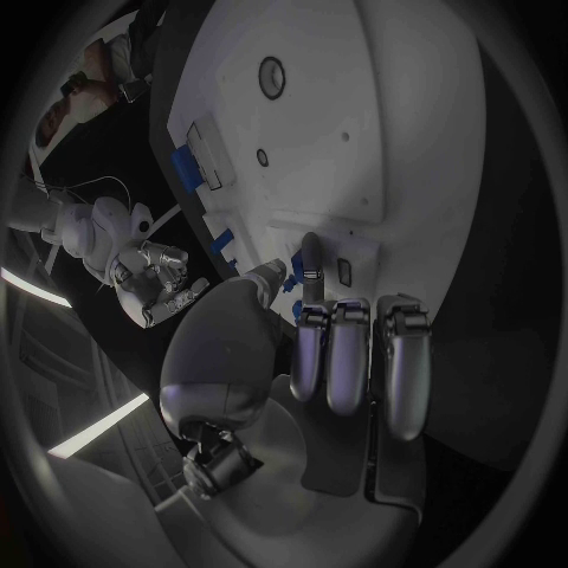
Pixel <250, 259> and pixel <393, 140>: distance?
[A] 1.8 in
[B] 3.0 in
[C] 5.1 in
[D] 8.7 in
D
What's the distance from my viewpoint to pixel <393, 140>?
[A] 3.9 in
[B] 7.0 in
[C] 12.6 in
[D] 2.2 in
D
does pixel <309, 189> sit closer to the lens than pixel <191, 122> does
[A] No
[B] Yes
B
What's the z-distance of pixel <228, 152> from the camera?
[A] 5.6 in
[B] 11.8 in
A
